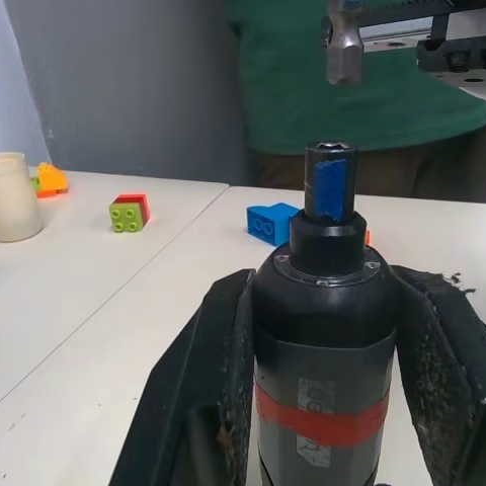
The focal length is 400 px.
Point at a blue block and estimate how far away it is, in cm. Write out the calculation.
Pixel: (269, 222)
Endpoints: (262, 240), (274, 205)
Size in pixels = √((274 - 262)² + (240 - 205)²) = 37 px
Real size ≈ 4.0 cm
Distance from the camera = focal length × real size / size in pixels = 400 × 4.0 / 37 = 43.2 cm
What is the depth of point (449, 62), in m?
0.126
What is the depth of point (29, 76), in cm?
72.3
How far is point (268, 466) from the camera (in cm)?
10.4
